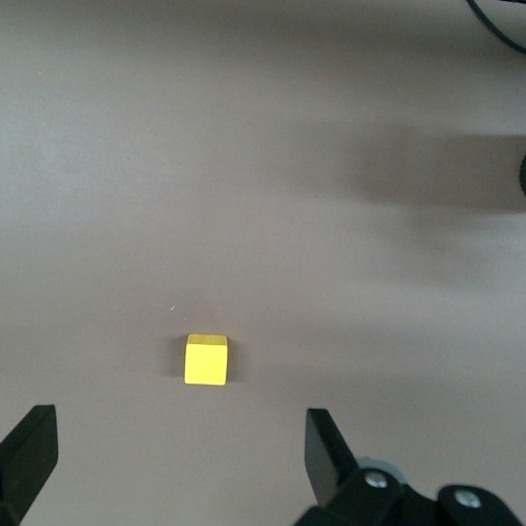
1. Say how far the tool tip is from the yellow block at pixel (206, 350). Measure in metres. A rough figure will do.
0.34 metres
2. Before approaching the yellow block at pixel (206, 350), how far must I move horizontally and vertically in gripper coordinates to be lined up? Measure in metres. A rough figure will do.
right 0.01 metres, then down 0.08 metres
